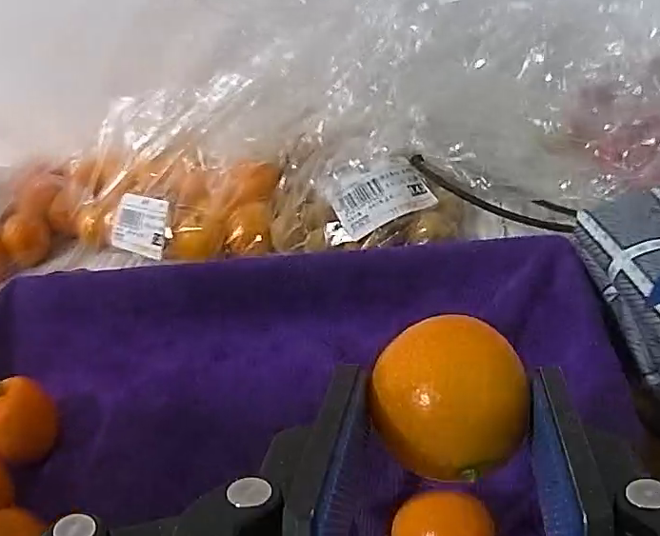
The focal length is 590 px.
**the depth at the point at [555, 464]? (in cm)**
Depth: 8.9 centimeters.

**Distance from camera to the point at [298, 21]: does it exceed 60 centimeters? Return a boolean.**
false

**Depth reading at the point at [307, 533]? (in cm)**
Roughly 7.6 centimeters.

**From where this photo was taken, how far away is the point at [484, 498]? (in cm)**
Estimated at 19.6 centimeters.

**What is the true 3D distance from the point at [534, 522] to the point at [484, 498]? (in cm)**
It comes to 2.1 centimeters.

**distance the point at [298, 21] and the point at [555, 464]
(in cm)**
I get 34.0 centimeters.

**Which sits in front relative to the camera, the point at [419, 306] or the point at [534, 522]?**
The nearer one is the point at [534, 522].

